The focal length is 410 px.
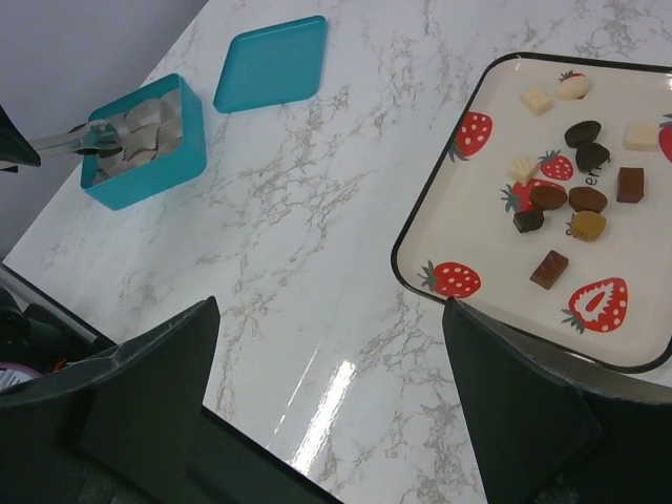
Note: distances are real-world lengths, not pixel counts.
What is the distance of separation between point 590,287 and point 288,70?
21.31 inches

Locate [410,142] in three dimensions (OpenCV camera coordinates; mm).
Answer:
(99, -145, 537)

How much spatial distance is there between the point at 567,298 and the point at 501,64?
0.321m

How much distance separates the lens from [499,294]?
0.416 meters

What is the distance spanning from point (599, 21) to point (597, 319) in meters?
0.407

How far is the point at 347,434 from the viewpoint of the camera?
0.407m

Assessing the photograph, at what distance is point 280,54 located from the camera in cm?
69.7

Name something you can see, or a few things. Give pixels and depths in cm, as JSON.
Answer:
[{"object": "tray", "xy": [494, 253], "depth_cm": 43.7}, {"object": "strawberry prints", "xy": [599, 302], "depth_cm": 38.5}, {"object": "chocolate", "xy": [589, 200], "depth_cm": 41.5}]

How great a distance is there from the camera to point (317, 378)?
43.9 centimetres

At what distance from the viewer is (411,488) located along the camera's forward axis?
0.370 m

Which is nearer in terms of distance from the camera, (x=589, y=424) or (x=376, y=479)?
(x=589, y=424)

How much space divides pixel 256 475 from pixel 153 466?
0.360m

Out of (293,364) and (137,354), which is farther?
(293,364)

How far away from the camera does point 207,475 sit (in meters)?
0.424

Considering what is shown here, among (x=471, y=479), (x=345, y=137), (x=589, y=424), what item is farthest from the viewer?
(x=345, y=137)

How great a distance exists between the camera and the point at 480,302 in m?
0.418

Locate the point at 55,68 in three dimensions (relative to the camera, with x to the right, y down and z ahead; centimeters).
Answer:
(-49.4, -32.6, 71.8)

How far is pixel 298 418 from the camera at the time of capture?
16.83 inches
